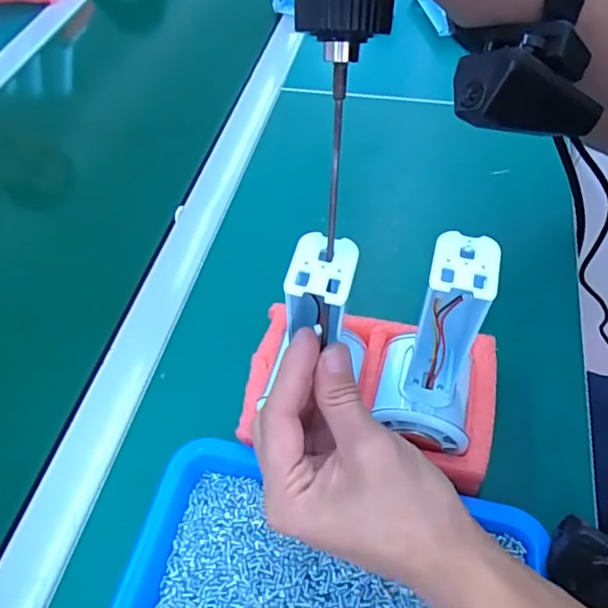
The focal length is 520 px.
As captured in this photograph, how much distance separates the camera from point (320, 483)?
8.32 inches

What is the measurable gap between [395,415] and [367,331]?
7.2 centimetres

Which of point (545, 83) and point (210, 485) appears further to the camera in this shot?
point (210, 485)

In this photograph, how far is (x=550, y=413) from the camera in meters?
0.36

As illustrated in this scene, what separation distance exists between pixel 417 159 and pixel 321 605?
1.215 feet

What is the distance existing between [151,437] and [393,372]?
0.18 metres

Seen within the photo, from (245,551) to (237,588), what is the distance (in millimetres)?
19

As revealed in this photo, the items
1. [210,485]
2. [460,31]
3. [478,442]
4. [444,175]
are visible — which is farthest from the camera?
[444,175]

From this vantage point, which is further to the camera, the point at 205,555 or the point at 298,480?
the point at 205,555

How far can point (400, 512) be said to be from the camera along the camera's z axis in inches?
7.89

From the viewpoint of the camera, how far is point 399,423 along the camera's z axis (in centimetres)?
27.9

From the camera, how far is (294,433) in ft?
0.71

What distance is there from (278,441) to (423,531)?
0.217ft

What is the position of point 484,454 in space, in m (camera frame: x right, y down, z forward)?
(0.099, 0.082, 0.283)

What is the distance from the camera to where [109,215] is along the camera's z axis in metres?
1.32

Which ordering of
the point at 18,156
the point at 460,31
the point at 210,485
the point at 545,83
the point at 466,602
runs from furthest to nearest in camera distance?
1. the point at 18,156
2. the point at 210,485
3. the point at 460,31
4. the point at 545,83
5. the point at 466,602

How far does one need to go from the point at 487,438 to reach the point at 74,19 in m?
0.88

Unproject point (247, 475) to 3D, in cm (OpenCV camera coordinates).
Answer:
(-3.5, 10.4, 31.5)

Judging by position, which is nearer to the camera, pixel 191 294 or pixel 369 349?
pixel 369 349

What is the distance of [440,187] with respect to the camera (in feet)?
1.57

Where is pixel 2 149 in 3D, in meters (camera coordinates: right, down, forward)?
(-0.663, -0.340, 1.135)

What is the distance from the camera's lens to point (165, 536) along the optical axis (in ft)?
0.98

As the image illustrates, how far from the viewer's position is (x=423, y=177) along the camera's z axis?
48.1 centimetres
